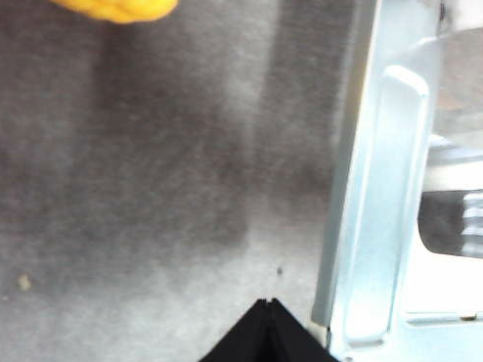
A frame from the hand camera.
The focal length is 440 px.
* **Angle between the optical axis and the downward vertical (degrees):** 33 degrees
